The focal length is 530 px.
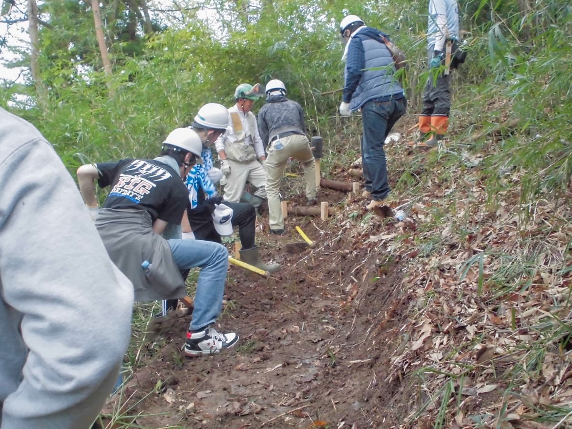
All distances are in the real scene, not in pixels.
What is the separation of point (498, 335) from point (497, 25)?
1.73 metres

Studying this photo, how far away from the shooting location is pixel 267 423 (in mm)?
3426

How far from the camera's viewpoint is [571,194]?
3398 mm

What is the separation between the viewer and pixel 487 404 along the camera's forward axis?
2.39 metres

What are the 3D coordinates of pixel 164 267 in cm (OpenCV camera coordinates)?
(-89, 39, 387)

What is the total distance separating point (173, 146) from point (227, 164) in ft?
11.5

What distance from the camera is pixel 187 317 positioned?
499cm

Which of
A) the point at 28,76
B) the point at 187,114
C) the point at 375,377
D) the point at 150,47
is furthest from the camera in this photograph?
the point at 28,76

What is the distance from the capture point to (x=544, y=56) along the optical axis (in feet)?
9.33

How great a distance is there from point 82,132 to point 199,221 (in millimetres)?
2856

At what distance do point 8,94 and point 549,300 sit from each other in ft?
21.6

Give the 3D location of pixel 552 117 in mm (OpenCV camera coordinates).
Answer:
(1495, -546, 2957)

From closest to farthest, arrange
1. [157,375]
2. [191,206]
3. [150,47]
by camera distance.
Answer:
[157,375]
[191,206]
[150,47]

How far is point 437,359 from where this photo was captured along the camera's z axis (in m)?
2.89

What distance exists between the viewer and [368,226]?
19.4 feet

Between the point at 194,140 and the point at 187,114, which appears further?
the point at 187,114

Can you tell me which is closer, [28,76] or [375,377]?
[375,377]

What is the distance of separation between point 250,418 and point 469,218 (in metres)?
2.28

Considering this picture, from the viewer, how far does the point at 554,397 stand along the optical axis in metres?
2.19

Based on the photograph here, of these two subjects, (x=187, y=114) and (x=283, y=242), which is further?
(x=187, y=114)

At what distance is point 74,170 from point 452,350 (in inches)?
206

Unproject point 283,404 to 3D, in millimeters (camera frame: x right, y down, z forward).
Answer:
(-18, 1303, 3619)

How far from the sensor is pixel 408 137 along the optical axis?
26.5ft
